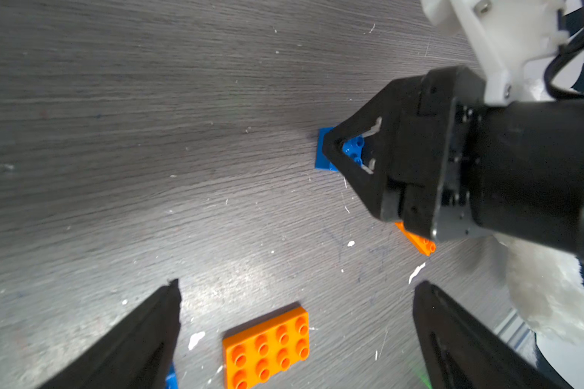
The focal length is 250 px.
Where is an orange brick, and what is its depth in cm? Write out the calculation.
Pixel: (267, 347)
Edges: (225, 369), (308, 333)
Size in pixels = sqrt((308 - 225)^2 + (369 - 333)^2) = 90 px
True size: about 6.1 cm
Depth = focal length * true size / size in pixels = 250 * 6.1 / 90 = 16.9 cm
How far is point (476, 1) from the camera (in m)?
0.121
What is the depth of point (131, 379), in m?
0.077
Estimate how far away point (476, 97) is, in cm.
10.0
